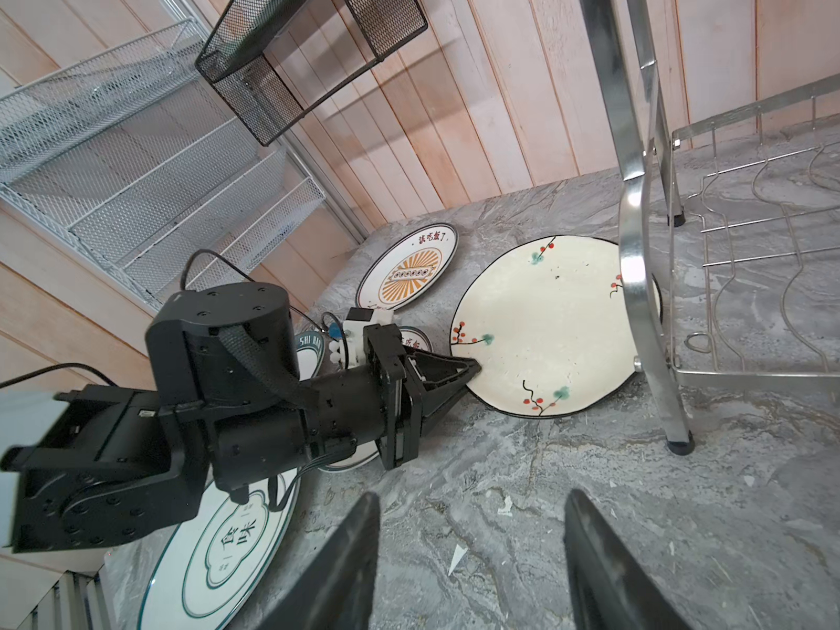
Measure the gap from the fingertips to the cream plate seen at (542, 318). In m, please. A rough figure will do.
roughly 0.28 metres
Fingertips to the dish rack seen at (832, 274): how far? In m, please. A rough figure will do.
roughly 0.32 metres
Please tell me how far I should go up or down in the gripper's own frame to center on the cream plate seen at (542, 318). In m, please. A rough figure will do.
down 0.08 metres
